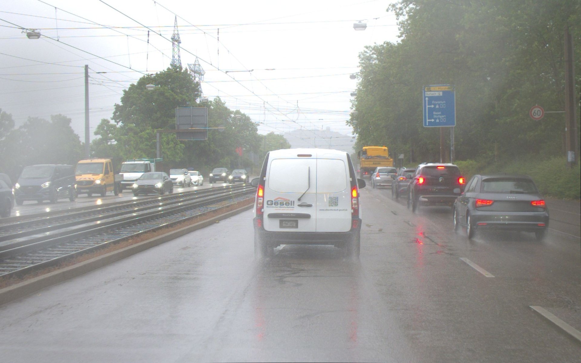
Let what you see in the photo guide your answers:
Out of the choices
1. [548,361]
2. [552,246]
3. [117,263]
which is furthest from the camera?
[552,246]

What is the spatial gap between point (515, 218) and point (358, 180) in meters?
6.18

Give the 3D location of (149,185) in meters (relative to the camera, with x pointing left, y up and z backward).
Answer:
(8.51, -0.44, -63.13)

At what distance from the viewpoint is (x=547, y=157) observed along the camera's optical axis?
173 ft

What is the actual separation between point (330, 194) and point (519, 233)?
6231mm

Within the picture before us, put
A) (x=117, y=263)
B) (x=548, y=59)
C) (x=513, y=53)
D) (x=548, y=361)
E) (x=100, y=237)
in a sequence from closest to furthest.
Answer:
(x=548, y=361) < (x=117, y=263) < (x=100, y=237) < (x=548, y=59) < (x=513, y=53)

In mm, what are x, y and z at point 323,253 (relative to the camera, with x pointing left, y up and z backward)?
(-531, -1160, -15902)

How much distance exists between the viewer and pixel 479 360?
826 cm

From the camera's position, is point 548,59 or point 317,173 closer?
point 317,173

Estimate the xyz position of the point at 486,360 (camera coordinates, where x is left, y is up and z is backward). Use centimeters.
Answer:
(-160, -147, -837)

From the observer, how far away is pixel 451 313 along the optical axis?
10913 millimetres

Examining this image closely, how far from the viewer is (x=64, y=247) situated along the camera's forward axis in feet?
74.8

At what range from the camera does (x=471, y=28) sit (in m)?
58.6

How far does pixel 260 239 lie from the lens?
51.6 ft

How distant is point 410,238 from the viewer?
2212 cm

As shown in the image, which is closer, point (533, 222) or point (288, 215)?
point (288, 215)

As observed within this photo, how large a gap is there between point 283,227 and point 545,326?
253 inches

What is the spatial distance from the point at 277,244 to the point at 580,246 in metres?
7.73

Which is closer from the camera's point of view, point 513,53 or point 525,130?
point 513,53

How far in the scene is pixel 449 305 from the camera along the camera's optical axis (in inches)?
455

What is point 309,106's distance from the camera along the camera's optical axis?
52.3 ft

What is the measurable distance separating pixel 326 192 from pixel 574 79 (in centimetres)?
3769

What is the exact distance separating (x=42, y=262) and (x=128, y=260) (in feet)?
13.9
